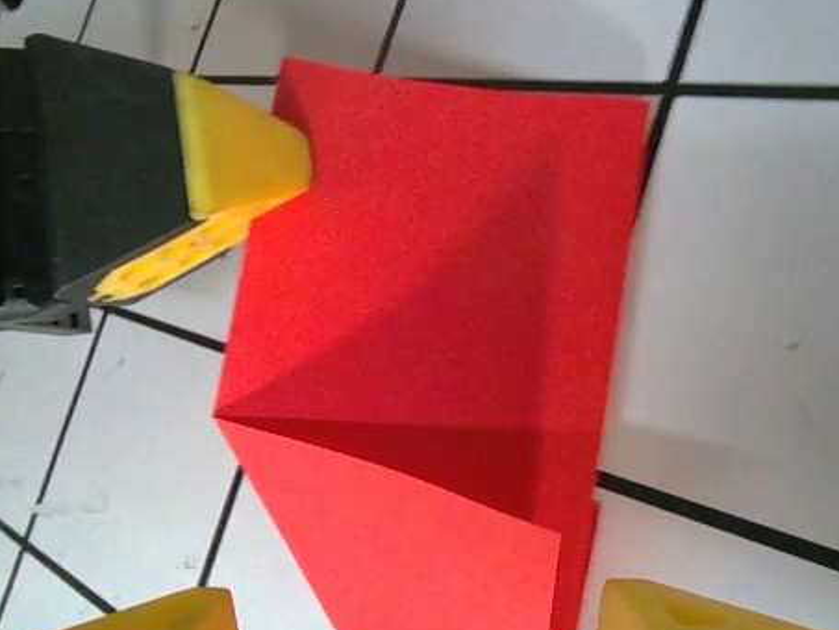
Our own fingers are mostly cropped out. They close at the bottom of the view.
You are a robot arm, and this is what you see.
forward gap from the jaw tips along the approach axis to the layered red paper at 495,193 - 12 cm
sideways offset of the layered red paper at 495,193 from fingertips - right: 2 cm
